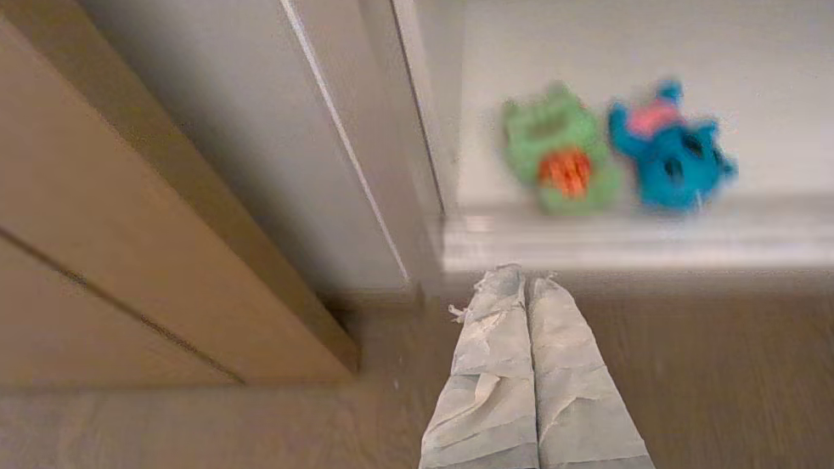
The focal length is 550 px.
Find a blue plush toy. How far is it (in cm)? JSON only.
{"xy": [684, 166], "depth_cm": 66.7}
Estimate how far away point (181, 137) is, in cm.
35.0
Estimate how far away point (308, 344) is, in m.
0.604
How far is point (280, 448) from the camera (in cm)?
74.0
